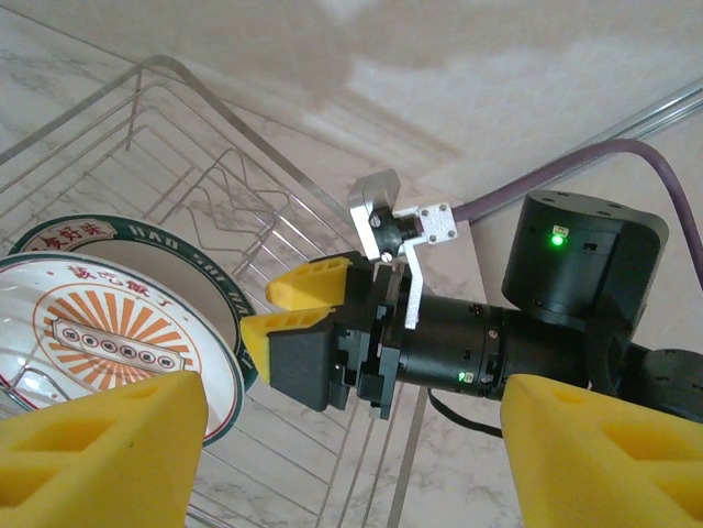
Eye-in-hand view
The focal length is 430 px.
Please tell me the depth of point column 409, row 35 as seen from the camera. Measure in metres. A rough figure will do. -> ~0.49 m
Please tell me the depth of point column 493, row 96 as seen from the camera. Measure in metres. A rough figure will do. -> ~0.60 m
Please tell me the depth of point column 140, row 113 as seen from the camera. Measure in metres. A rough figure will do. -> ~0.47 m
